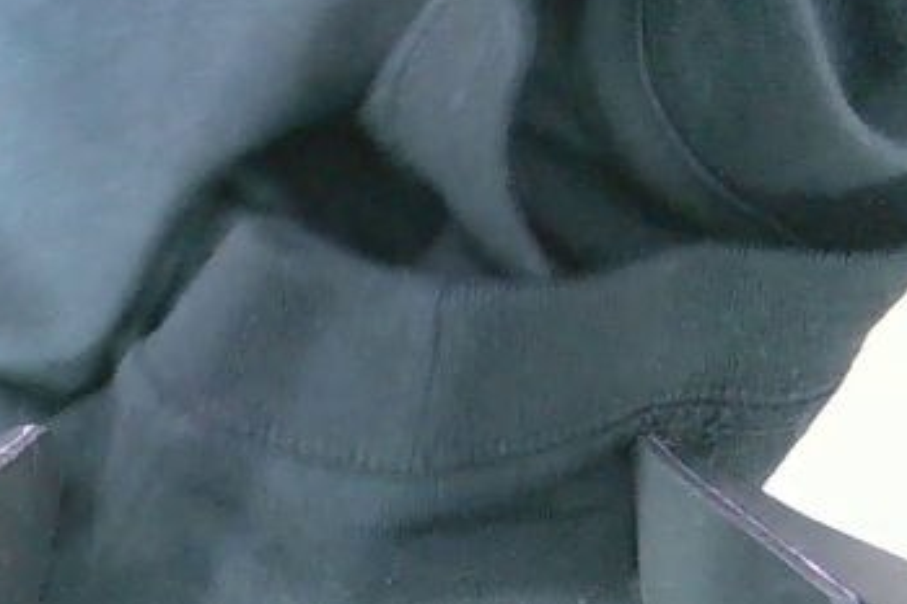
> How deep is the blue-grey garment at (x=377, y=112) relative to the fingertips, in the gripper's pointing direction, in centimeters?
About 3.2 cm, forward only.
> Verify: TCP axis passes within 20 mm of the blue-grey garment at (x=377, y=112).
no
